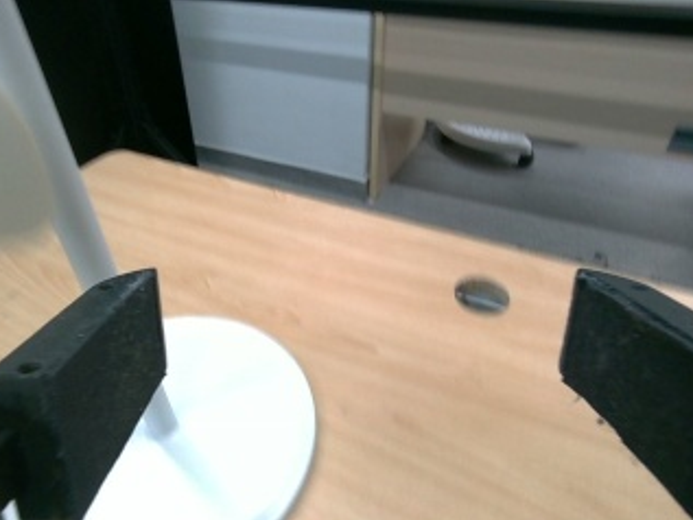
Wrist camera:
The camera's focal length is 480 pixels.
**Question:** The spot at pixel (283,475) is how far from the camera? Report lengths in cm.
**Answer:** 29.3

**Question:** From where the camera is, is the spot at pixel (436,363) the more distant one compared to the spot at pixel (272,73)? Yes or no?
**Answer:** no

**Question:** Is the camera closer to the spot at pixel (591,215) than to the spot at pixel (643,440)? Yes or no?
**Answer:** no

